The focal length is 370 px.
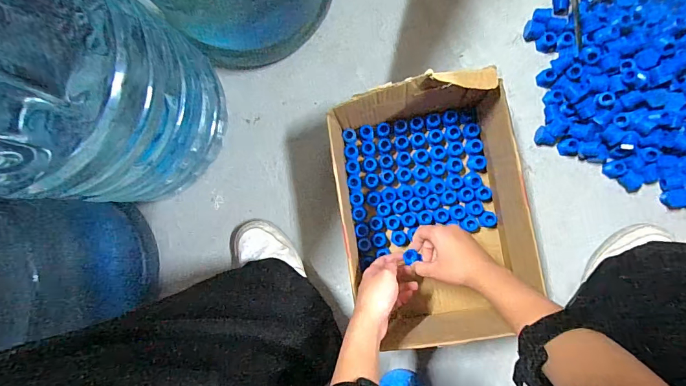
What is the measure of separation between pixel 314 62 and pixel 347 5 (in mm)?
99

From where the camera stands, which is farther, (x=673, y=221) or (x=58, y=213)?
(x=673, y=221)

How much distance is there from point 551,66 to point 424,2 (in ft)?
0.684

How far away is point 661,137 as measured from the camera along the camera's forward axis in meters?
0.494

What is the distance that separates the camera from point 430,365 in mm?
559

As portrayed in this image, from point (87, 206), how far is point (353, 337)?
1.293ft

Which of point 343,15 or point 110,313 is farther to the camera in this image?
point 343,15

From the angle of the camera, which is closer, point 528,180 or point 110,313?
point 110,313

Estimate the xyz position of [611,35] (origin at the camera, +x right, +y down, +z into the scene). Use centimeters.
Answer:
(35.9, -21.0, 49.6)

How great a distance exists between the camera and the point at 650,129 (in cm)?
49.4

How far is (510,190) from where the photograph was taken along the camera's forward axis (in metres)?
0.465

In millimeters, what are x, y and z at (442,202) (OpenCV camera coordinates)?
(144, 14, 539)

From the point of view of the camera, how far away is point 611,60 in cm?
49.4

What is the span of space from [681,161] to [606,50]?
0.183 meters

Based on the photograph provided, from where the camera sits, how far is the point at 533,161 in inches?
21.52

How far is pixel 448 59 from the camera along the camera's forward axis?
56.8cm

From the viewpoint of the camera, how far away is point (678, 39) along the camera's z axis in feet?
1.568

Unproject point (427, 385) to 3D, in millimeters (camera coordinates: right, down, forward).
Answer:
(126, 287, 556)

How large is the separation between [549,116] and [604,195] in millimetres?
140

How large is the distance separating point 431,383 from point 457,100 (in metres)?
0.419

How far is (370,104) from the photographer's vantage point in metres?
0.480
